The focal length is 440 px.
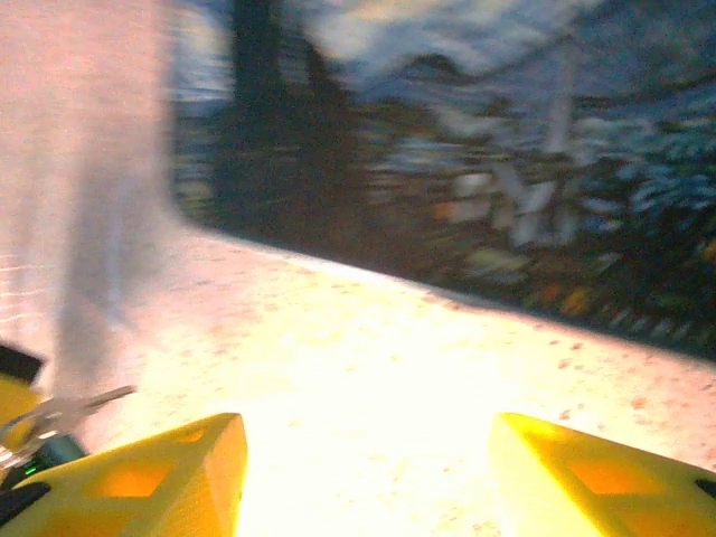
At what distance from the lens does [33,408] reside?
0.127 meters

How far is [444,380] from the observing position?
0.158 m

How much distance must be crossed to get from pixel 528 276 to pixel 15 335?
522mm

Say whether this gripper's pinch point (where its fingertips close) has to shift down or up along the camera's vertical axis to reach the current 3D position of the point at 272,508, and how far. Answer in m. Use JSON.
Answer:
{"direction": "down", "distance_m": 0.086}

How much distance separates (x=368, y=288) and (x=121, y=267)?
0.654 ft

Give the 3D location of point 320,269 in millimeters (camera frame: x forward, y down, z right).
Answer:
(188, -2, -17)

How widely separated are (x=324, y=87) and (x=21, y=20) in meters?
0.402

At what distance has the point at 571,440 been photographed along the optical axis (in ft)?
0.246

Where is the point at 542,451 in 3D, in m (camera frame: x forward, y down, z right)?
(0.071, 0.029, 0.030)

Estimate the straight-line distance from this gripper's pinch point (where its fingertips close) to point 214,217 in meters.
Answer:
0.063

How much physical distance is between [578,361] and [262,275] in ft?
0.457

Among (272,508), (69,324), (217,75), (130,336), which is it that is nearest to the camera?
(217,75)

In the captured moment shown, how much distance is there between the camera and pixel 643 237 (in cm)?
5.6

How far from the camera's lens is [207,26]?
0.334 feet

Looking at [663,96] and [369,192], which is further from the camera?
[369,192]

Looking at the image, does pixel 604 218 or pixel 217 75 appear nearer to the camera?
pixel 604 218

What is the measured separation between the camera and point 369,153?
0.259 feet

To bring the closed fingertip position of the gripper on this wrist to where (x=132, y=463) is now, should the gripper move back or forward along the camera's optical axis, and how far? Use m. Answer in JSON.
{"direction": "back", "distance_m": 0.022}

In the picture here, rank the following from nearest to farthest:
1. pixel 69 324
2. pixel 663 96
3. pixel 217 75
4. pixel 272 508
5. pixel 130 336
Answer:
1. pixel 663 96
2. pixel 217 75
3. pixel 272 508
4. pixel 130 336
5. pixel 69 324

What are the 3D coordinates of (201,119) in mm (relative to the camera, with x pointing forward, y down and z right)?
(106, -38, -39)

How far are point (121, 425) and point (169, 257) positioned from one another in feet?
0.481

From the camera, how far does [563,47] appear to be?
0.059 m

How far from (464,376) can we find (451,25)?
4.58 inches

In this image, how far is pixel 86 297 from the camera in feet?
1.070

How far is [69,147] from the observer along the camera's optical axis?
12.47 inches

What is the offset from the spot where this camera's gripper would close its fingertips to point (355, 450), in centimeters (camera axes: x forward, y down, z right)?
(9.4, 4.1, -0.3)
